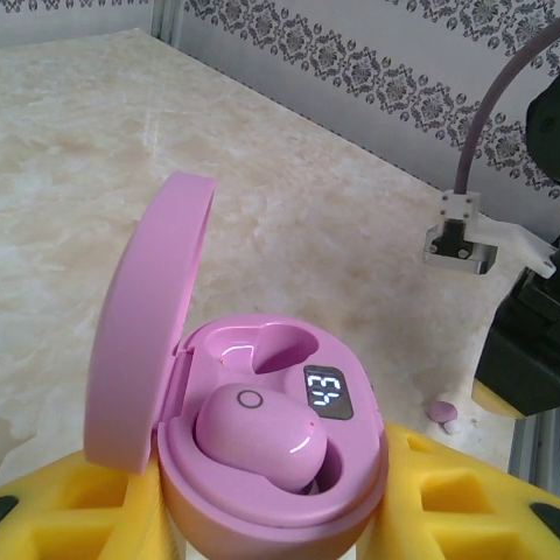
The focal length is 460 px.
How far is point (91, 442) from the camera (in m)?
0.063
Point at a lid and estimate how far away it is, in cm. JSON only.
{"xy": [148, 296], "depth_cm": 5.6}
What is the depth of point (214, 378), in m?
0.088
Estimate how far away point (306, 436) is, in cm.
7.0
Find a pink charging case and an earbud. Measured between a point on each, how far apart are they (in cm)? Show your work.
Pink charging case: pixel (151, 384), depth ≈ 6.0 cm
Earbud: pixel (257, 431), depth ≈ 6.9 cm
Difference across the image ≈ 1.6 cm
Depth difference = 6.9 - 6.0 = 0.9 cm
Distance = √(difference across the image² + depth difference²) = √(1.6² + 0.9²) = 1.8 cm
